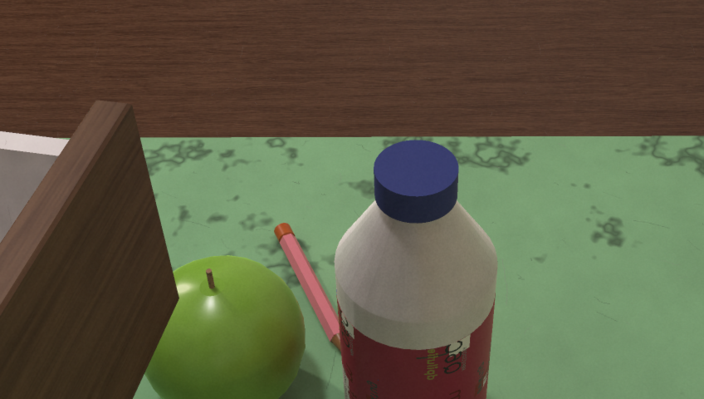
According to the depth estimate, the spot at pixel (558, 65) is 2203 mm from the camera.
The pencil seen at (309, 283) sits 509 mm from the camera.
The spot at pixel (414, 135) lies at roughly 2046 mm from the camera.
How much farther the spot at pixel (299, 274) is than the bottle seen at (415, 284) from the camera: 161 mm.
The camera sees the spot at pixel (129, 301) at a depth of 320 mm.
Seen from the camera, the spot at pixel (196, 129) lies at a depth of 2091 mm.
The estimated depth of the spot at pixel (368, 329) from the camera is 372 mm.
